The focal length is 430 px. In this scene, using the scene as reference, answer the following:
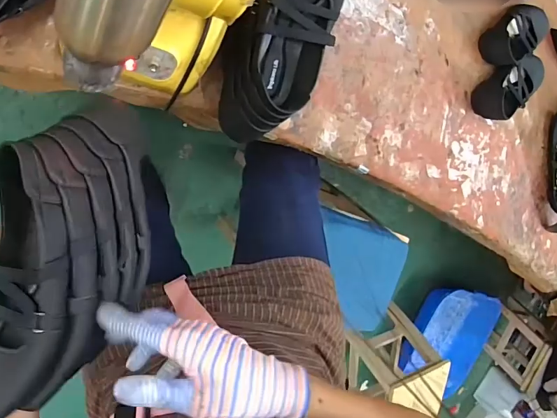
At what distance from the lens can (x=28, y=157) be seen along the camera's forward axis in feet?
0.895

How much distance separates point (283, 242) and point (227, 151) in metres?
0.710

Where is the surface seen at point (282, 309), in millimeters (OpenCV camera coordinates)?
(7, 121, 518)

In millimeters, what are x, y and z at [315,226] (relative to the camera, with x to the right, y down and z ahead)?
(60, 26, 693)

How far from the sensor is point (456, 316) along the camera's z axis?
1883mm

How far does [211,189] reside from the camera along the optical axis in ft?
4.381

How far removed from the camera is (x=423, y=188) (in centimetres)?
73.8

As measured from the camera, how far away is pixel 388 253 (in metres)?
0.963

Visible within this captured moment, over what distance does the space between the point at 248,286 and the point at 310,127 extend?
246 millimetres

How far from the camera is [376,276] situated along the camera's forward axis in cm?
94.4

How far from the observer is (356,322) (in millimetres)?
939

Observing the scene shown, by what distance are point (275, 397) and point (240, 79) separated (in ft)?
1.180

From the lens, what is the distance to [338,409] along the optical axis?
300 millimetres

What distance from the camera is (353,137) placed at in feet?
2.160

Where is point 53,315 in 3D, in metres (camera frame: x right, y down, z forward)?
(-0.163, 0.078, 0.276)

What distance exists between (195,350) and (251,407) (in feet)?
0.190
